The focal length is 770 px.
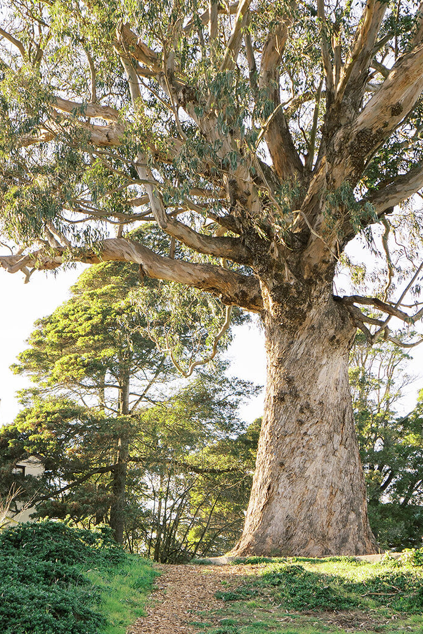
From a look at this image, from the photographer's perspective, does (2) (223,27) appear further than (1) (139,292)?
No

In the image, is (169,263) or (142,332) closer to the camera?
(169,263)

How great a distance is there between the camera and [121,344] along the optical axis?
22231 millimetres

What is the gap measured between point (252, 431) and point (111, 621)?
1602 centimetres

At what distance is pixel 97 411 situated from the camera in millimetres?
22577

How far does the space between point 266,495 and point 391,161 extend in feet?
22.0

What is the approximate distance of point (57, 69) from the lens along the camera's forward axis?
14.2m

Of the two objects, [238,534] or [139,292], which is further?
[238,534]

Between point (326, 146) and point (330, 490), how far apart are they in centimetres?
556

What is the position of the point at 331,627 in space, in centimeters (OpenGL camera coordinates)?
(122, -315, -802)

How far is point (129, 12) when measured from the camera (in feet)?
37.0

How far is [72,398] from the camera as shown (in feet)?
76.6

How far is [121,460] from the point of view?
21.7 metres

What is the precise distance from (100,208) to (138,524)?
1232 centimetres

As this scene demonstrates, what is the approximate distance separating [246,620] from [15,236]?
715 cm

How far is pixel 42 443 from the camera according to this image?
69.9ft

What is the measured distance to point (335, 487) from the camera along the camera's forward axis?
12.6 metres

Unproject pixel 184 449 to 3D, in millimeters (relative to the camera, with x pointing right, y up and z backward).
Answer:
(-795, -3902, -22831)

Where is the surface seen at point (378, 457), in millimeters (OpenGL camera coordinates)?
(5064, -4246, -23875)

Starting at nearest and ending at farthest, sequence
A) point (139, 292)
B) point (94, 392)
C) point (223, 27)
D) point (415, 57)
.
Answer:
point (415, 57), point (223, 27), point (139, 292), point (94, 392)

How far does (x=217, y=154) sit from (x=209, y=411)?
12.8 metres

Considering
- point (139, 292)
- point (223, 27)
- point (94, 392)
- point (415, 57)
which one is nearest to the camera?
point (415, 57)

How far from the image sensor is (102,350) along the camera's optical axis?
74.2ft
